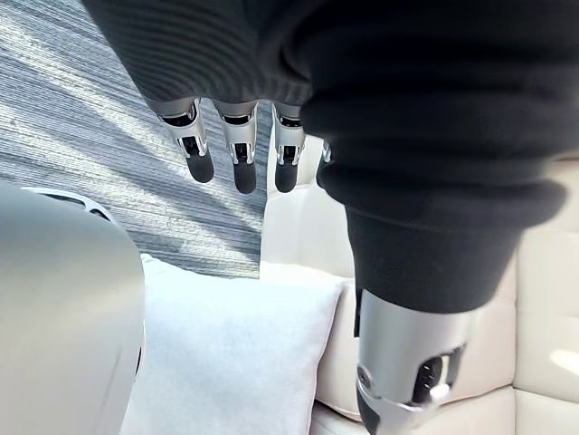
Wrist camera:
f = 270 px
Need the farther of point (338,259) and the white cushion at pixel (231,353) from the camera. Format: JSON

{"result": "point (338,259)"}

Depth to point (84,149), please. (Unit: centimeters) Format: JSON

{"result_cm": 54.1}

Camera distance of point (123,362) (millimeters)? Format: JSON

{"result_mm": 123}

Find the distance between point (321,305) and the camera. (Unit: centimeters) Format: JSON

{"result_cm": 40.6}

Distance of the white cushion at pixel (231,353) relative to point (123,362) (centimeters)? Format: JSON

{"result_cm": 31.0}

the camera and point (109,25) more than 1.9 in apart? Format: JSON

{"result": true}

